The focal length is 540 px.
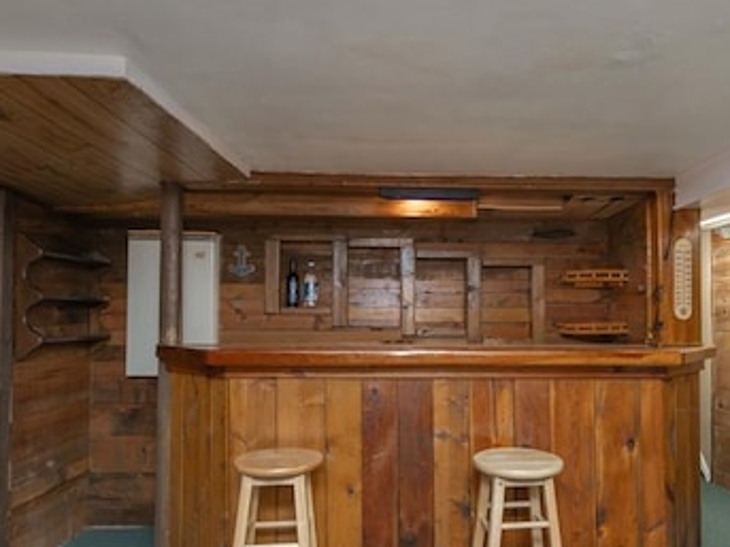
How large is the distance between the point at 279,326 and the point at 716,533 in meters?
3.02

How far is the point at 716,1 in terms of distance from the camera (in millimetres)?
1340

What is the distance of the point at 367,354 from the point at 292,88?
1.02 metres

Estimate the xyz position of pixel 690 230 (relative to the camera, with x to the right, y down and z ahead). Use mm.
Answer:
(1892, -239, 2953)

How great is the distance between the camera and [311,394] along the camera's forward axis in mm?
2216

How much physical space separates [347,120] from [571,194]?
1.48 m

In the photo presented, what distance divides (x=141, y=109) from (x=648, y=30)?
164 centimetres

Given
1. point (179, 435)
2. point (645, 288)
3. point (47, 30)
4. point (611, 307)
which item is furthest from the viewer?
point (611, 307)

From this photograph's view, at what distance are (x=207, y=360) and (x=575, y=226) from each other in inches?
104

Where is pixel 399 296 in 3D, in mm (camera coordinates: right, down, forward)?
(253, 174, 3635)

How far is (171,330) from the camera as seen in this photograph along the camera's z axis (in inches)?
114

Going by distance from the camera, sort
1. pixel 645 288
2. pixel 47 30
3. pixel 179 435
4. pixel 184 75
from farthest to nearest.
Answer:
pixel 645 288
pixel 179 435
pixel 184 75
pixel 47 30

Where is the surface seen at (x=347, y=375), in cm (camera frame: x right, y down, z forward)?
(-6, 43, 221)

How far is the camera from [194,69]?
185 cm

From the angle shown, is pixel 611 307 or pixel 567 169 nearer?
pixel 567 169

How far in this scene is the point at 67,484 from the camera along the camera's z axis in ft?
11.1

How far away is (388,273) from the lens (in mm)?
3672

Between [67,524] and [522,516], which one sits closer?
[522,516]

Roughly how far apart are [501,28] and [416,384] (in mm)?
1326

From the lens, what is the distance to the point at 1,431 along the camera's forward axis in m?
2.90

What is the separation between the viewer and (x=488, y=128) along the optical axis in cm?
228

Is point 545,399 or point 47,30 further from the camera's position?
point 545,399

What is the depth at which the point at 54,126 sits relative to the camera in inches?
84.3
